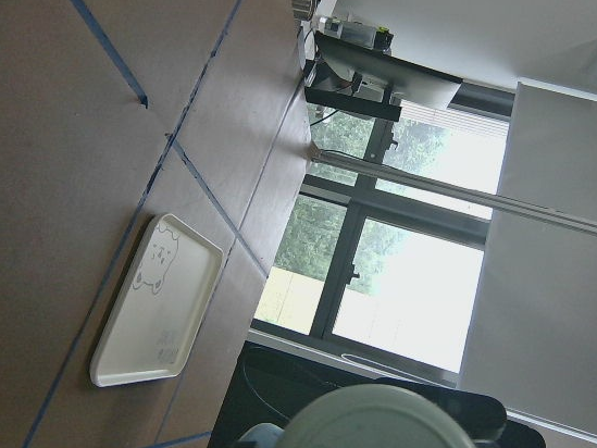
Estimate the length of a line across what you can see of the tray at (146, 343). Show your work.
Actual size ≈ 22.4 cm
Opposite edges: (130, 382), (192, 229)
Apparent size = √((192 − 130)² + (382 − 229)²) = 165 px
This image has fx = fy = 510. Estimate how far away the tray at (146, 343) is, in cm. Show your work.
Distance from the camera = focal length × actual size ÷ apparent size = 510 × 22.4 ÷ 165 = 69.2 cm
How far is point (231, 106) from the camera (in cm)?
79.2
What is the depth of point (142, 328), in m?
0.69
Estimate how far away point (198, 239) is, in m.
0.80
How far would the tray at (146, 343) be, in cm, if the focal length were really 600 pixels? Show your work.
Distance from the camera = focal length × actual size ÷ apparent size = 600 × 22.4 ÷ 165 = 81.5 cm
